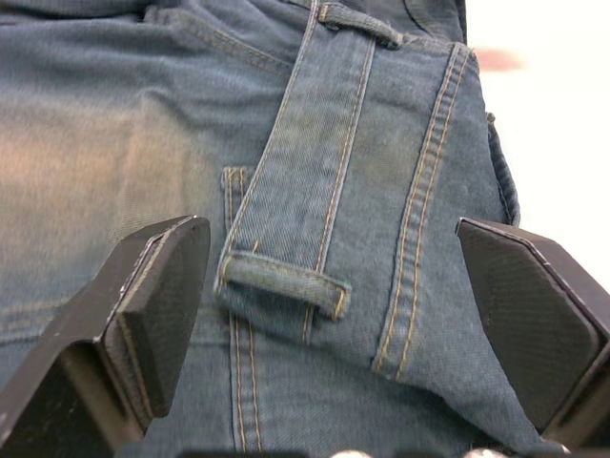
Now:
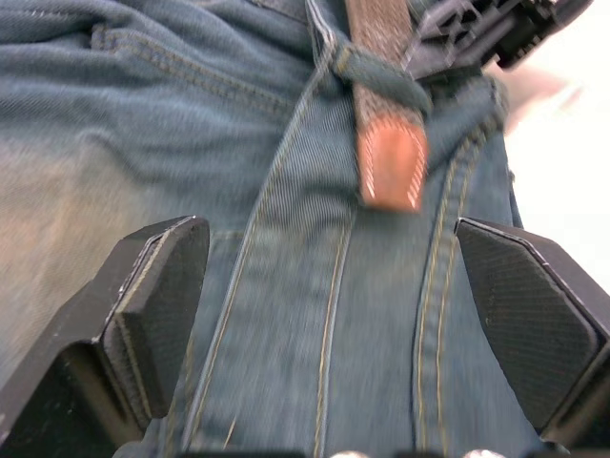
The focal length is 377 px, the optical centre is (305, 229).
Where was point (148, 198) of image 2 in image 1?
[200, 140]
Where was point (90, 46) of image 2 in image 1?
[145, 22]
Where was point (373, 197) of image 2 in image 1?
moved
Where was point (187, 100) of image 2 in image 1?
[227, 68]
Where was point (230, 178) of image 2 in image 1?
[266, 125]
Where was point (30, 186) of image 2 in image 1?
[103, 130]
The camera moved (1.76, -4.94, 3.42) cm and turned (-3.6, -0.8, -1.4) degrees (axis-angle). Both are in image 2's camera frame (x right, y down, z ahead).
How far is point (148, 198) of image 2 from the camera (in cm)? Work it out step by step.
Same point in image 1: (200, 140)
Lens distortion: small
Corrected for the turn = (200, 140) rotated by (3.6, 0.8, 1.4) degrees = (206, 112)
Shift in y = 112 − 198 = -86 px
Pixels from centre = 112 − 229 = -117 px
Depth = (focal length × move down − pixels from centre × move ahead) ÷ shift = (377 × (-4.94) − (-117) × 3.42) ÷ (-86) = (-1862.38 − (-400.14)) ÷ (-86) = -1462.24 ÷ (-86) = 17.0 cm
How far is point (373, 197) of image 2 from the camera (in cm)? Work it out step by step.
Same point in image 1: it moved, so can't triangulate
Depth by eye ≈ 15.9 cm
